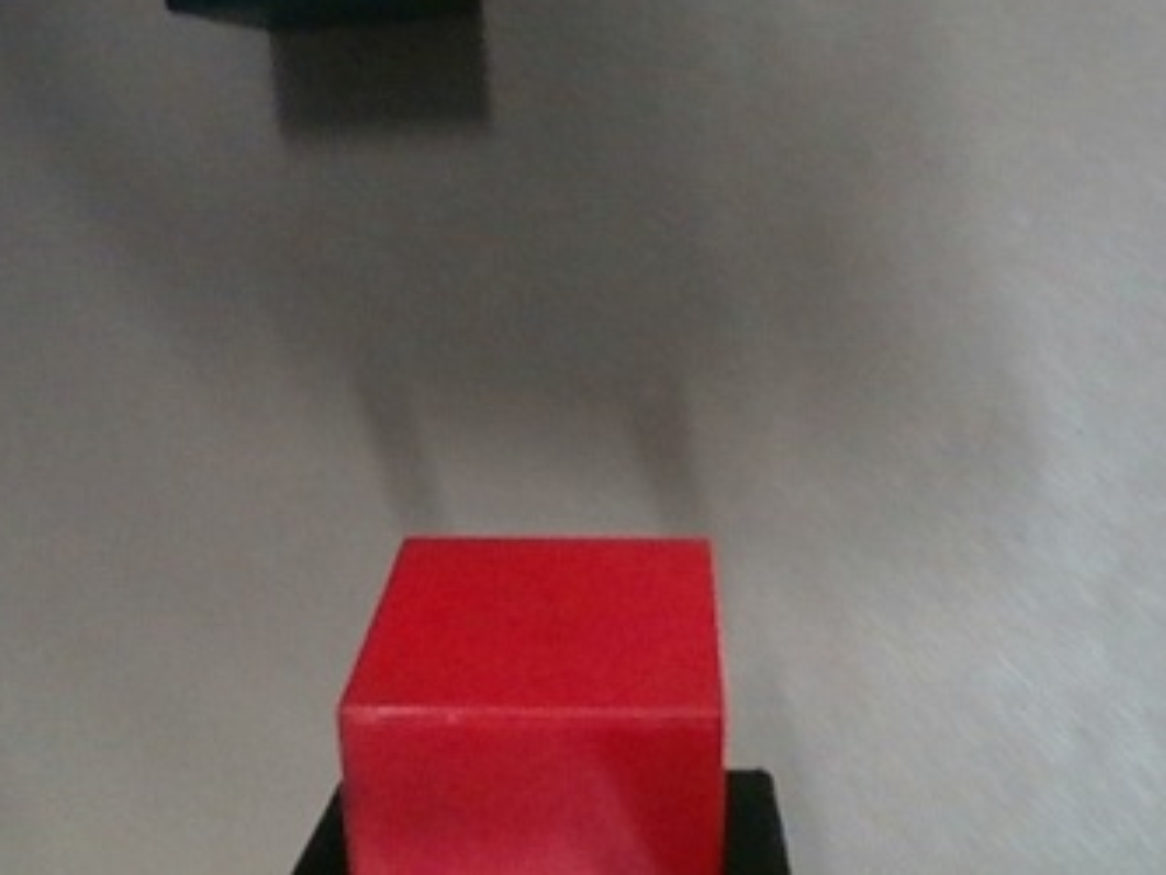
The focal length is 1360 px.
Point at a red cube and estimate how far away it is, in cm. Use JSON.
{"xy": [537, 771], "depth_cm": 12.1}
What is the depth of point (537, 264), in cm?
21.3
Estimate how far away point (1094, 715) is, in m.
0.21
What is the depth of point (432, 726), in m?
0.12
